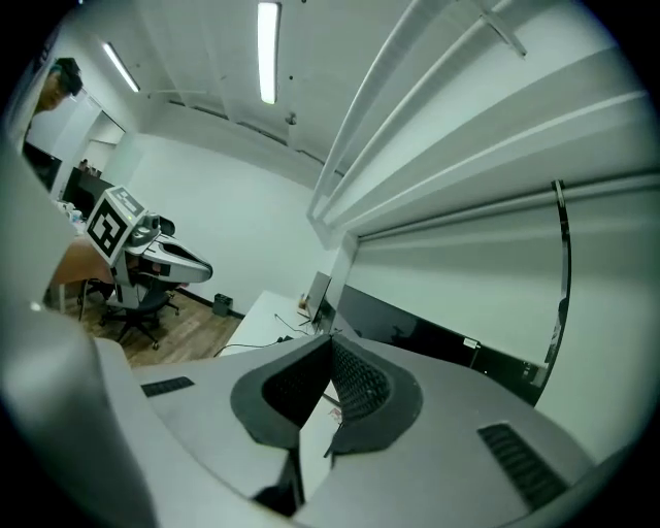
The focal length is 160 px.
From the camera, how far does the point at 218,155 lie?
2.20 meters

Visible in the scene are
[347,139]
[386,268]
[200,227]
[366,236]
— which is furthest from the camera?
[200,227]

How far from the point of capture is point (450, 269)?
67.6cm

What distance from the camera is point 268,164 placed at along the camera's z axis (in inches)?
96.82

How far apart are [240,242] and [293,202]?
111.0 centimetres

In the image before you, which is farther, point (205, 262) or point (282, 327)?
point (282, 327)

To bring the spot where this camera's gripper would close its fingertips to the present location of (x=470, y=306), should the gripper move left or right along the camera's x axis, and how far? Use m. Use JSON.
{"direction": "right", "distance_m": 0.594}

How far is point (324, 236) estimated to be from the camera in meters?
2.70

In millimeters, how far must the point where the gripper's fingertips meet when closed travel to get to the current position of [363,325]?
428

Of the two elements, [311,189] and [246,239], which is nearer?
[246,239]

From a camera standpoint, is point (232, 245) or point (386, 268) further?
point (232, 245)

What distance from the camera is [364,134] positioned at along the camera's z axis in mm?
1903

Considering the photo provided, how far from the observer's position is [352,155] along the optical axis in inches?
95.55

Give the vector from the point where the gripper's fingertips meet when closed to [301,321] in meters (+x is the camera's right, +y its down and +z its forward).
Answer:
(-0.255, 0.497, 1.255)

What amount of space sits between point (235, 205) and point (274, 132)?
1777 mm

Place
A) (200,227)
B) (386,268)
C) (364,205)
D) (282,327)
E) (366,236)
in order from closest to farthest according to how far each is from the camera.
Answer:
(282,327)
(386,268)
(364,205)
(366,236)
(200,227)

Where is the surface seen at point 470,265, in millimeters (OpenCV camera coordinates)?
(636, 21, 572)

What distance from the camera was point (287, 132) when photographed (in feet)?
8.31

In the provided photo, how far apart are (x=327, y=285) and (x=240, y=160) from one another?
110.73 inches

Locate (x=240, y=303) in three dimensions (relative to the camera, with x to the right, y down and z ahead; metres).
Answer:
(-1.499, 0.718, 2.372)

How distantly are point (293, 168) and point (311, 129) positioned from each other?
2.490 ft

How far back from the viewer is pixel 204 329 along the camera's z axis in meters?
1.65

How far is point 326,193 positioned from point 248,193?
140.3cm

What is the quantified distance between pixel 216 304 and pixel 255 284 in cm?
73.6

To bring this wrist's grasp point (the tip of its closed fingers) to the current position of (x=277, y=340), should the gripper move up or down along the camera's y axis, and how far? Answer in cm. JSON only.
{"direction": "down", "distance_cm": 39.3}

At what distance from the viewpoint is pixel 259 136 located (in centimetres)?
238.0

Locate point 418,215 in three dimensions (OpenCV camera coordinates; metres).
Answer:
(0.578, -0.303, 0.936)
